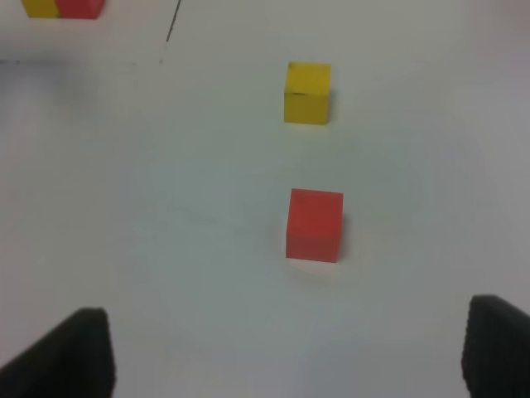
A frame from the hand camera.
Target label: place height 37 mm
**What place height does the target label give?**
The label gives a place height of 37 mm.

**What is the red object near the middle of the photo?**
A block

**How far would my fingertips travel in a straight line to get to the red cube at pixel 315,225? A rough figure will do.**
10 in

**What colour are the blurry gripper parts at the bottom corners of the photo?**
They are black.

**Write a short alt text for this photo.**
Coloured blocks on a pale surface

